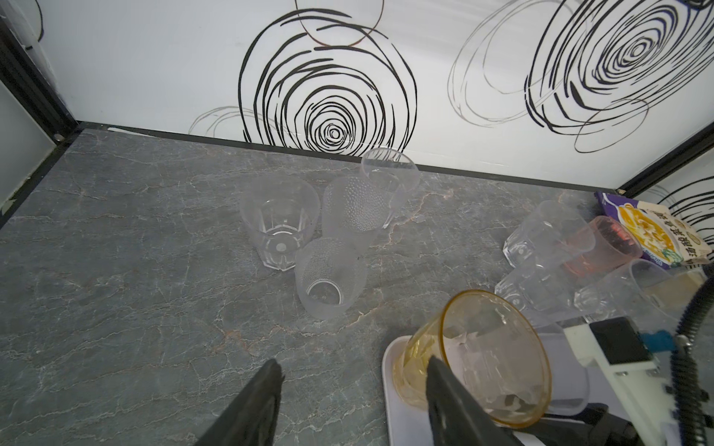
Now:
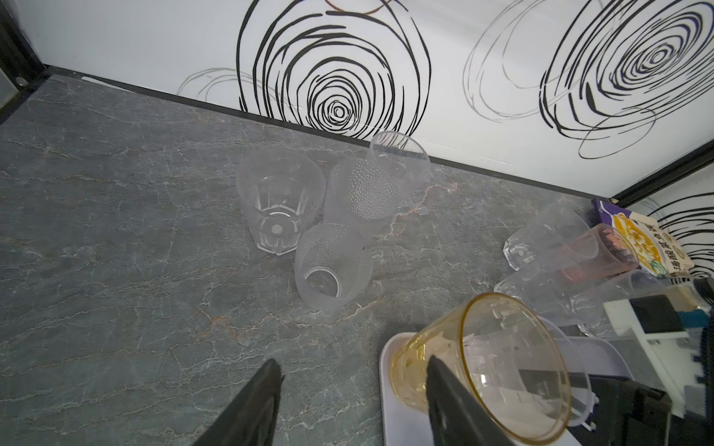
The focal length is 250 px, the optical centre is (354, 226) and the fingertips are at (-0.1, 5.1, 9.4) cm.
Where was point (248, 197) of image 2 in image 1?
[251, 221]
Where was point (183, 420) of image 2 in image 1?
[202, 426]
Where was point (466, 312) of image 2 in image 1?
[446, 311]
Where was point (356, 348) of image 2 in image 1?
[359, 353]
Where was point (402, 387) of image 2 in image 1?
[404, 387]
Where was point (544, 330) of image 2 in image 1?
[528, 325]
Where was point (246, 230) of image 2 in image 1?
[253, 250]
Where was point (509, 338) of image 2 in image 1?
[496, 335]
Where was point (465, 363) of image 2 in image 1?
[446, 359]
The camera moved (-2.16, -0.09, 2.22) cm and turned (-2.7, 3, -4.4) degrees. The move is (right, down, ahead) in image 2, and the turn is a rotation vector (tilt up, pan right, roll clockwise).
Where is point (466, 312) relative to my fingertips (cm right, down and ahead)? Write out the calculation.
Same point in image 1: (446, 311)
Lens distortion: small
Corrected for the turn = (446, 311) rotated by (2.7, -3, 4.4) degrees = (424, 303)
Parallax in x = 424 − 466 = -42 px
Pixels from centre = 424 − 354 = 70 px
Depth = (focal length × move right − pixels from centre × move ahead) / parallax = (250 × (-2.16) − 70 × 2.22) / (-42) = (-540 − 155.4) / (-42) = -695.4 / (-42) = 16.6 cm
Right of the camera ≈ 7.4 cm
Down from the camera ≈ 5.3 cm
From the fingertips = (right, down, depth) − fingertips = (7.4, 5.3, 16.6) − (-0.1, 5.1, 9.4) = (7.5, 0.2, 7.2) cm
Would the fingertips close on that exact spot? no
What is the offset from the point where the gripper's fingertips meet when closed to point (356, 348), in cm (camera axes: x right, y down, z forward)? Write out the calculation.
Same point in image 1: (359, 353)
Lens distortion: small
Corrected for the turn = (359, 353) rotated by (2.7, -3, 4.4) degrees = (337, 338)
Parallax in x = 337 − 356 = -19 px
Pixels from centre = 337 − 354 = -17 px
Depth = (focal length × move right − pixels from centre × move ahead) / parallax = (250 × (-2.16) − (-17) × 2.22) / (-19) = (-540 − (-37.74)) / (-19) = -502.26 / (-19) = 26.4 cm
Right of the camera ≈ 0.2 cm
Down from the camera ≈ 12.0 cm
From the fingertips = (right, down, depth) − fingertips = (0.2, 12.0, 26.4) − (-0.1, 5.1, 9.4) = (0.3, 6.9, 17.0) cm
Would the fingertips close on that exact spot? no
